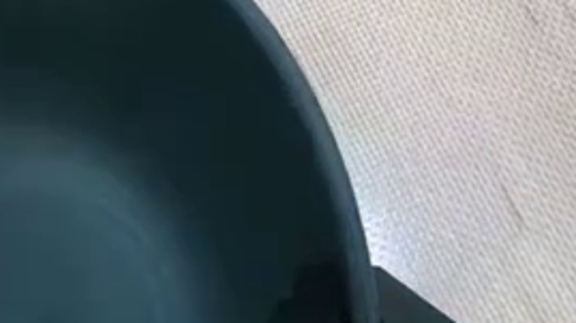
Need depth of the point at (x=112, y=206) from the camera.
Roughly 13.6 cm.
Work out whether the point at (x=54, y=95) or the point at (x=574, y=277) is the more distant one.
I'd go with the point at (x=574, y=277).
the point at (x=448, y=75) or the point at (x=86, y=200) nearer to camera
It looks like the point at (x=86, y=200) is nearer.
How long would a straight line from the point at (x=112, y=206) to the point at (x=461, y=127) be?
9.3 cm
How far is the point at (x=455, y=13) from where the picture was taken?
It's 19.1 cm away.
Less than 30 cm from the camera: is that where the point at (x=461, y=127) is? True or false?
true
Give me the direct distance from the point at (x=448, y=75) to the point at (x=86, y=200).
About 10.0 cm apart.
